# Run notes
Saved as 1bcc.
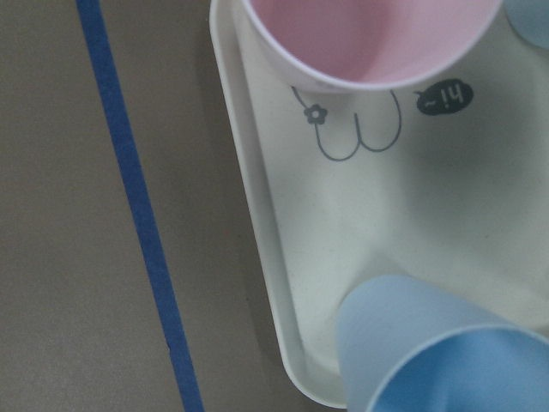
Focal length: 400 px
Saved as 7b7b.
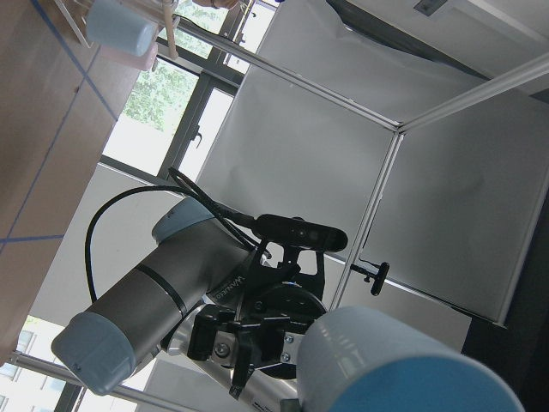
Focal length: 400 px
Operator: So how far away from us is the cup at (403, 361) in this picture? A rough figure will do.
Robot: 0.12 m
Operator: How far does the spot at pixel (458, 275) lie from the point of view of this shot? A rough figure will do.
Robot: 2.92 m
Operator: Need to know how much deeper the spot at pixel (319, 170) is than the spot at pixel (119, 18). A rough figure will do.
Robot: 2.10 m
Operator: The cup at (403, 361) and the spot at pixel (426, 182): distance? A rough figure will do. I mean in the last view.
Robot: 3.03 m
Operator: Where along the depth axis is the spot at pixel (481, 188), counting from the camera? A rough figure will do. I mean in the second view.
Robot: 3.02 m
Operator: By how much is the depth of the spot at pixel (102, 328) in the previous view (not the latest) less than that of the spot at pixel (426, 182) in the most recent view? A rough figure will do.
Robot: 2.75 m
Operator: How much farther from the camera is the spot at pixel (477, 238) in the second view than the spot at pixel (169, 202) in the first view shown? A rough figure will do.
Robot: 2.78 m
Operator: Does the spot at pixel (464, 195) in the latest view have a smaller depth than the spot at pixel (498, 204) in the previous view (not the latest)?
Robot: No
